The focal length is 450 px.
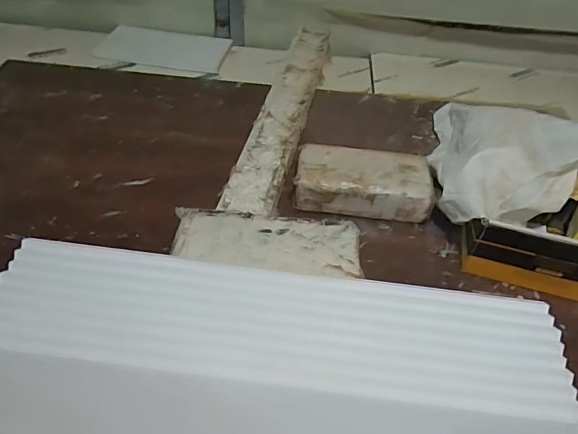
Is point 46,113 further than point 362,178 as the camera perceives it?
Yes

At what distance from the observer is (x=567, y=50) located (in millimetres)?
1164

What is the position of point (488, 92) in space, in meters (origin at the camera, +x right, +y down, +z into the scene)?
(0.476, -0.297, 1.077)

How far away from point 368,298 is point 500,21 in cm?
97.0

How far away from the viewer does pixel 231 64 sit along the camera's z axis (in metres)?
1.078

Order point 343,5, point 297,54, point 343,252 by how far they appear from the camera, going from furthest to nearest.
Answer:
point 343,5
point 297,54
point 343,252

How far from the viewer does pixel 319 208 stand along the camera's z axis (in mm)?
714

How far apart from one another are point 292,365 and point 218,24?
0.936m

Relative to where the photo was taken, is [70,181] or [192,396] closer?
[192,396]

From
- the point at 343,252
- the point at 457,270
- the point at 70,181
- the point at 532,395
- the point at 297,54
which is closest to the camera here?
the point at 532,395

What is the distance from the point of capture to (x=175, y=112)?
2.917 ft

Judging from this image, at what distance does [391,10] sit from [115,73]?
0.679 meters

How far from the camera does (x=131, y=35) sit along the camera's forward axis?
1208 millimetres

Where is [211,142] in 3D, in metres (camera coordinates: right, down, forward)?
(-0.144, -0.139, 0.842)

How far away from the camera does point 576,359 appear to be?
0.562 meters

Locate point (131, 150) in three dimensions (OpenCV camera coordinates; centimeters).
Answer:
(-27.7, -11.6, 79.7)

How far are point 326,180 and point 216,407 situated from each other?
35.6cm

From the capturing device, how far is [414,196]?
681 millimetres

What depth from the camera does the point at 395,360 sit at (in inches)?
18.94

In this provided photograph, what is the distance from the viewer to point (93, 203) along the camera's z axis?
70.9cm

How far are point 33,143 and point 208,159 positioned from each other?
1.048 ft

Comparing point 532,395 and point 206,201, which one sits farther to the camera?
point 206,201

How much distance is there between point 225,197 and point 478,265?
1.237 ft
